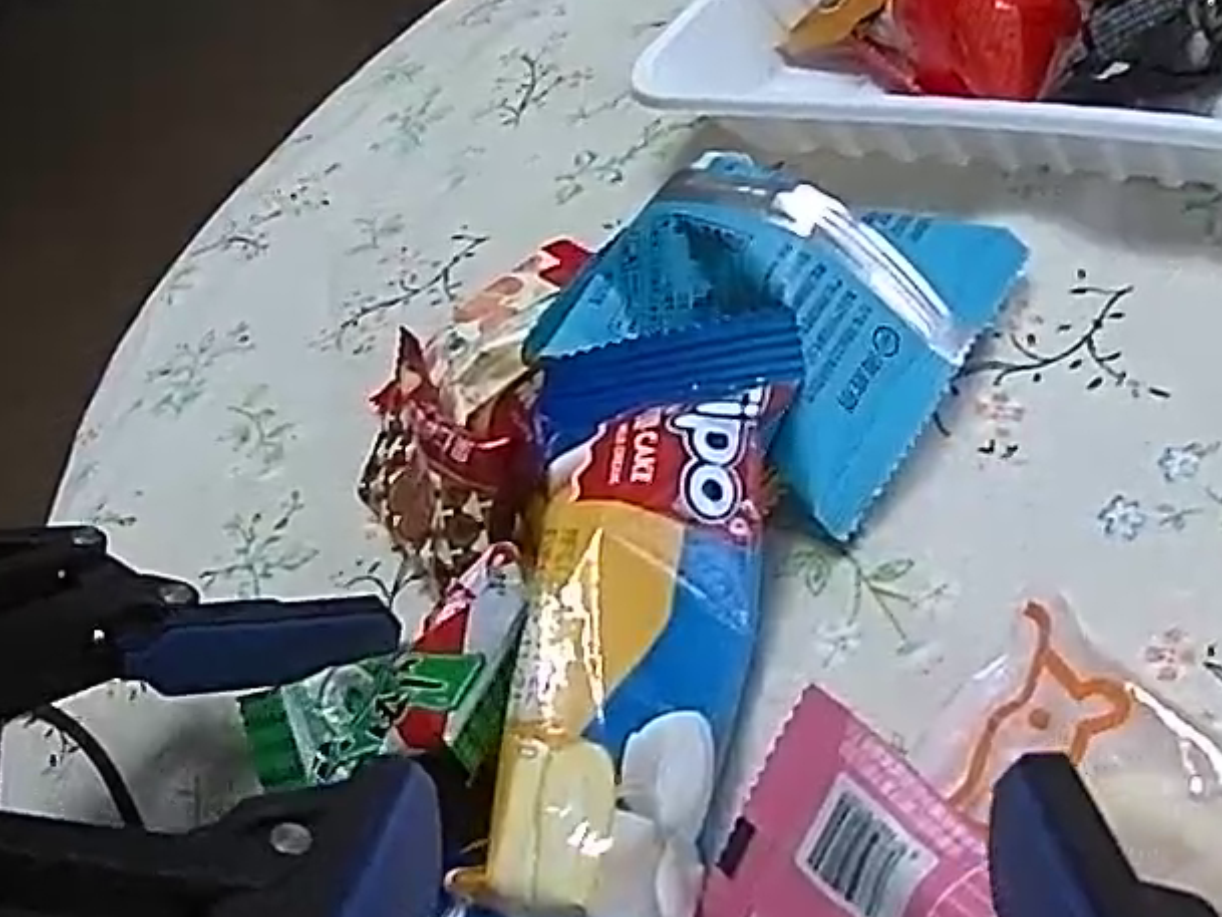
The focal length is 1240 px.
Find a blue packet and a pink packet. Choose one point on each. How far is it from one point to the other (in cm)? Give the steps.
Blue packet: at (895, 299), depth ≈ 23.1 cm
Pink packet: at (851, 889), depth ≈ 15.9 cm
Gap in the image plane ≈ 9.0 cm
Depth gap = 23.1 − 15.9 = 7.2 cm
Distance = √(gap in the image plane² + depth gap²) = √(9.0² + 7.2²) = 11.5 cm
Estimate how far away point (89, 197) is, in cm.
217.3
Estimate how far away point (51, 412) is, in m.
1.664
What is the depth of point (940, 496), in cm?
23.1
